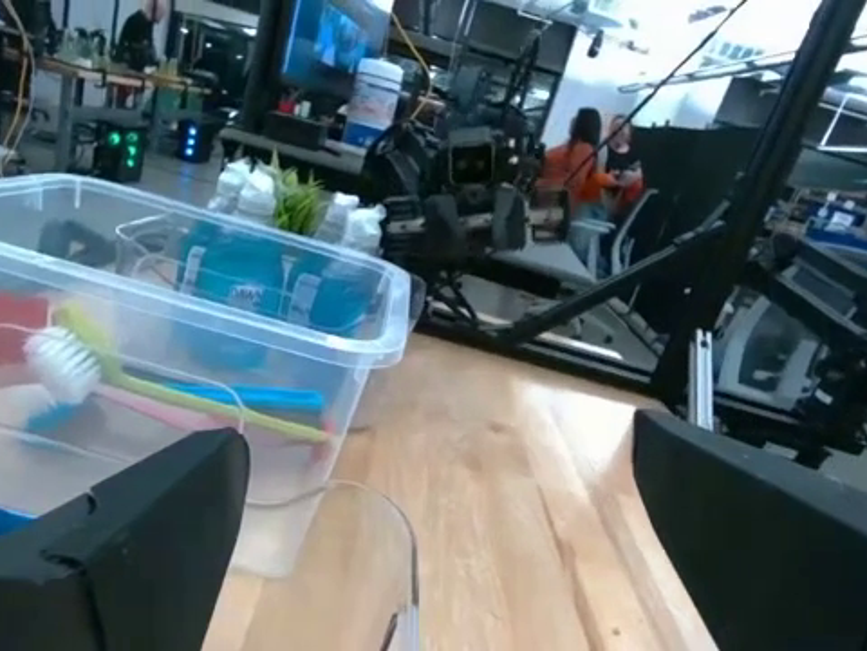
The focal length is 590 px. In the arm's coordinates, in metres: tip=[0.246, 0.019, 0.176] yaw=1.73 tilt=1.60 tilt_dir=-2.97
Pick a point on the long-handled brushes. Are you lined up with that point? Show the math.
Long-handled brushes: at (143, 387)
Spot straight below the gripper: below the image
Gap right in the image: about -0.104 m
Gap up in the image: about 0.154 m
Image right, in the arm's axes = (cos(yaw), sin(yaw)) = (cos(1.73), sin(1.73)) = (-0.159, 0.987)
Image up, in the arm's axes = (-sin(yaw), cos(yaw)) = (-0.987, -0.159)
Move = gap right * image right + gap up * image up = -0.104 * (-0.159, 0.987) + 0.154 * (-0.987, -0.159) = (-0.135, -0.127) m
New position = tip + move = (0.246, 0.019) + (-0.135, -0.127) = (0.111, -0.108) m
Length of the move = sqrt((-0.135)^2 + (-0.127)^2) = 0.185 m
Lined up (within 0.02 m)? 0.185 >= 0.02, so no
